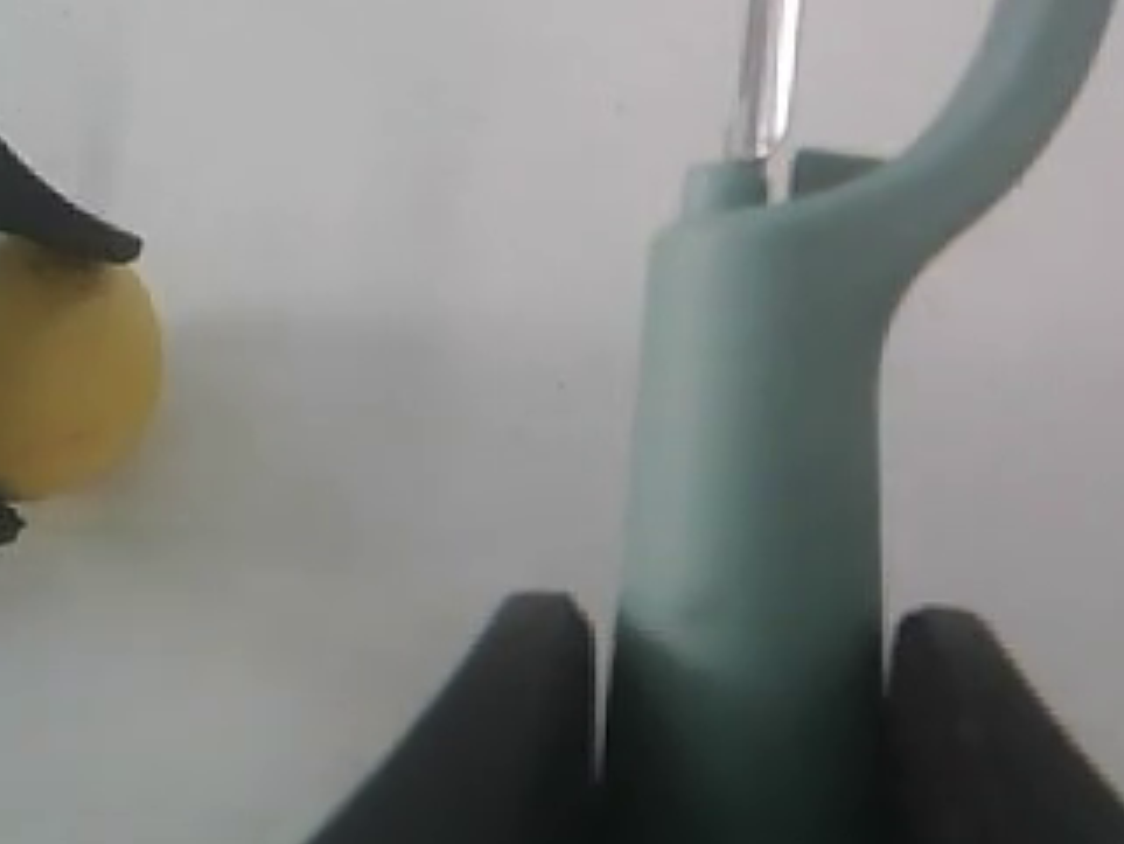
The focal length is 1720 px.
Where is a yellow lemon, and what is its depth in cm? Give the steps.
Position in the image: (43, 397)
Opposite edges: (6, 496), (99, 269)
Apparent size = sqrt((99 - 6)**2 + (496 - 269)**2) = 245 px
Physical size ~ 5.0 cm
Depth = focal length * physical size / apparent size = 1720 * 5.0 / 245 = 35.1 cm
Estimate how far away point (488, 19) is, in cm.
49.6
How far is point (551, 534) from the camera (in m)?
0.404
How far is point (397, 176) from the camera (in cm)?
46.0
